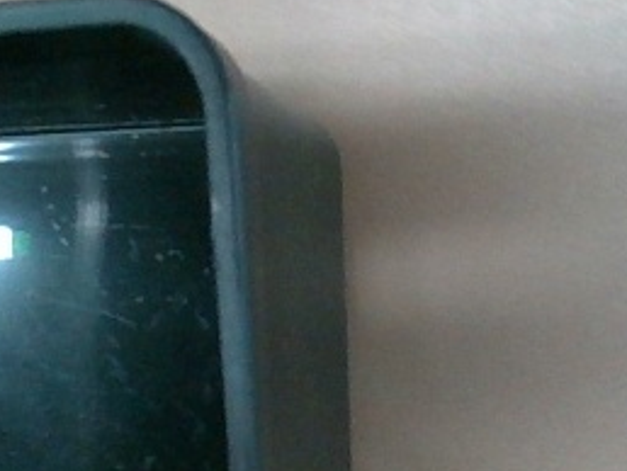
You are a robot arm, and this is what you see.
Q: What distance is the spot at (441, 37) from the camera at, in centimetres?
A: Roughly 21.9 cm.
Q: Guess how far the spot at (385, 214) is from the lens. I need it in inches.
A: 9.0 in.
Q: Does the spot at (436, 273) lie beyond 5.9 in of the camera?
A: Yes
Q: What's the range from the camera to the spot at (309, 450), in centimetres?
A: It's 17.0 cm away.
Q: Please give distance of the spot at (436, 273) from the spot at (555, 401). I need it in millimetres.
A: It's about 44 mm.
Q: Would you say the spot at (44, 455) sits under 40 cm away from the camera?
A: Yes
